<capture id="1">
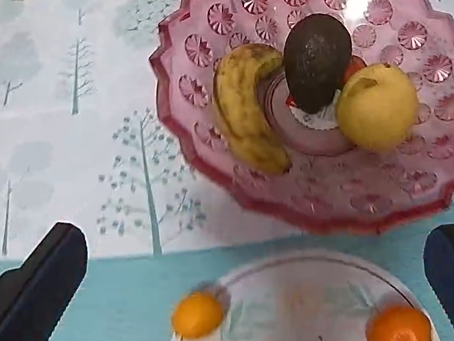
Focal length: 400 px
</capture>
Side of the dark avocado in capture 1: right.
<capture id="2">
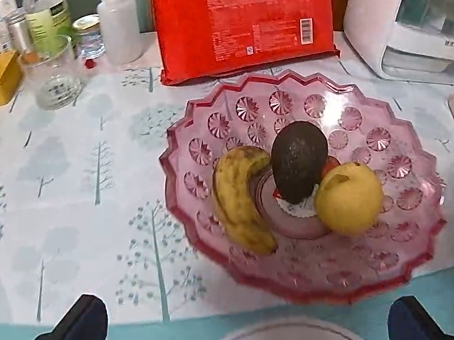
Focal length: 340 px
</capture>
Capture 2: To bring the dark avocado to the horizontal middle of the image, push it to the left.
